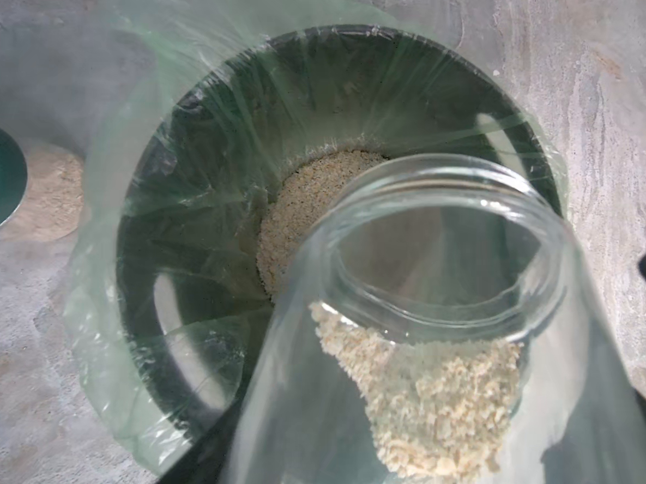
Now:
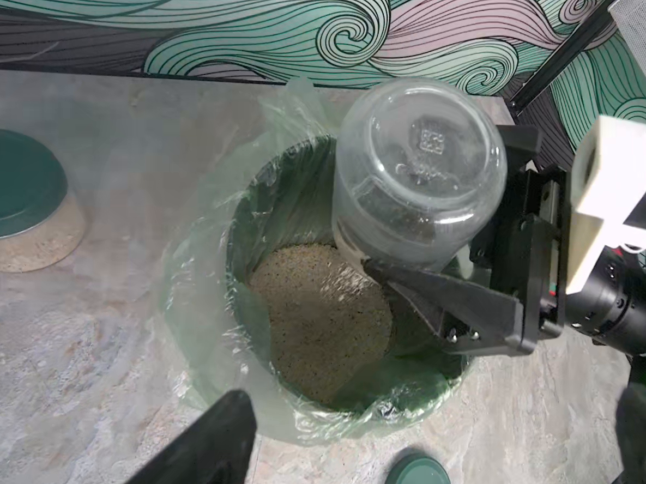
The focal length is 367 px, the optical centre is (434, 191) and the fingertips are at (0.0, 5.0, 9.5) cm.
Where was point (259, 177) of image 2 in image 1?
[145, 164]
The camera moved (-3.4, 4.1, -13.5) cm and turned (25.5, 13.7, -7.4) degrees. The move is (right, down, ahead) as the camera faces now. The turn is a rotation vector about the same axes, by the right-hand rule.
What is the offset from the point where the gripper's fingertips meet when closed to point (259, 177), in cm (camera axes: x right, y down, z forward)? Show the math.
Same point in image 1: (145, 164)
Lens distortion: small
Without the rotation = (145, 164) rotated by (-25.5, -13.7, 7.4) degrees = (-60, 292)
Parallax in x = -60 - 259 = -319 px
Pixels from centre = -60 - 434 = -494 px
Depth = (focal length × move right - pixels from centre × move ahead) / parallax = (367 × (-3.4) - (-494) × (-13.5)) / (-319) = (-1247.8 - 6669) / (-319) = -7916.8 / (-319) = 24.8 cm
Right of the camera = (x - centre x) × depth / focal length = (259 - 434) × 24.8 / 367 = -11.8 cm
Down from the camera = (y - centre y) × depth / focal length = (177 - 191) × 24.8 / 367 = -0.9 cm
From the fingertips = (right, down, depth) - fingertips = (-11.8, -0.9, 24.8) - (0.0, 5.0, 9.5) = (-11.8, -5.9, 15.3) cm
If I closed now, would that point be between the fingertips? no
